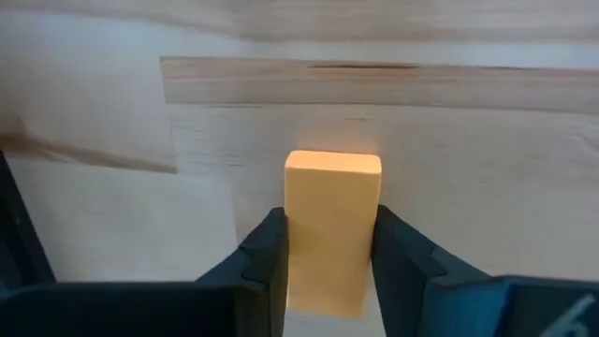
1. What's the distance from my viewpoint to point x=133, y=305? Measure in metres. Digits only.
0.035
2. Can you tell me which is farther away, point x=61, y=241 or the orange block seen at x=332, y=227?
point x=61, y=241
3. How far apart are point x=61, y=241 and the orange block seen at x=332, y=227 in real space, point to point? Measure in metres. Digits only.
0.120
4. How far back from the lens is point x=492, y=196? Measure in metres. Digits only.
0.088
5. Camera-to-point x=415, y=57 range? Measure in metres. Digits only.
0.077
